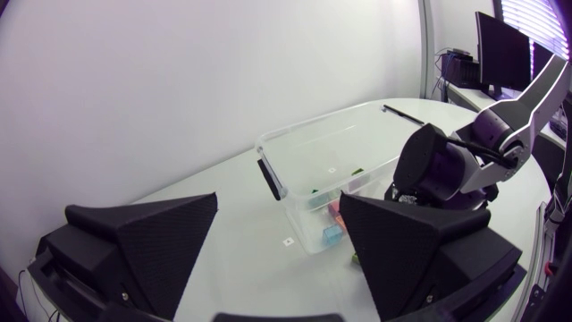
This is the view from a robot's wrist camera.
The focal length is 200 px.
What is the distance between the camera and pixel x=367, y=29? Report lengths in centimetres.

76.3cm.

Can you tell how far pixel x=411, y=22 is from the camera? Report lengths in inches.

36.3in.

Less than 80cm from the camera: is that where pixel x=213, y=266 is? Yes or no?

Yes.

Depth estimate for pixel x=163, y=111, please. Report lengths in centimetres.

50.2cm.

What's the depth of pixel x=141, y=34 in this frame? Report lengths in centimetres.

38.5cm.

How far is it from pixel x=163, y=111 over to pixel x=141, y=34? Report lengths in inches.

9.1in.

